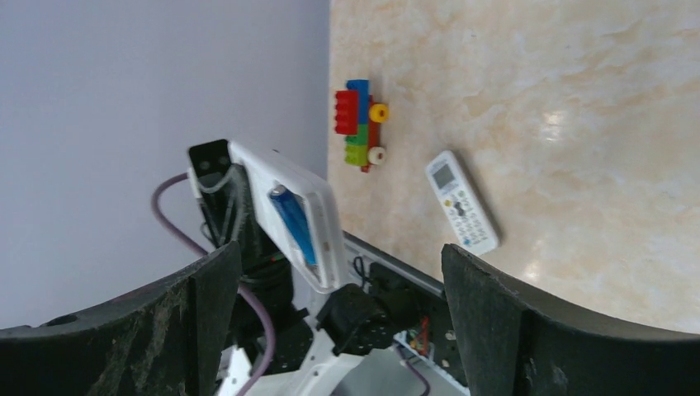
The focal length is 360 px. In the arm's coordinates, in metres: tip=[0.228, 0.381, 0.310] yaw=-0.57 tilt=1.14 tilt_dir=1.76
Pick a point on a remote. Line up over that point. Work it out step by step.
Remote: pixel (318, 207)
Where the gripper would land: (340, 249)
Gap right in the image ~ -0.003 m
Gap up in the image ~ 0.018 m
Image right, in the arm's axes = (cos(yaw), sin(yaw)) = (cos(-0.57), sin(-0.57)) = (0.842, -0.540)
Image up, in the arm's axes = (-sin(yaw), cos(yaw)) = (0.540, 0.842)
Move = gap right * image right + gap up * image up = -0.003 * (0.842, -0.540) + 0.018 * (0.540, 0.842) = (0.007, 0.017) m
New position = tip + move = (0.228, 0.381) + (0.007, 0.017) = (0.235, 0.398) m
Distance to move = sqrt(0.007**2 + 0.017**2) = 0.018 m
Lined up before the move (within 0.02 m)? 0.018 < 0.02, so yes
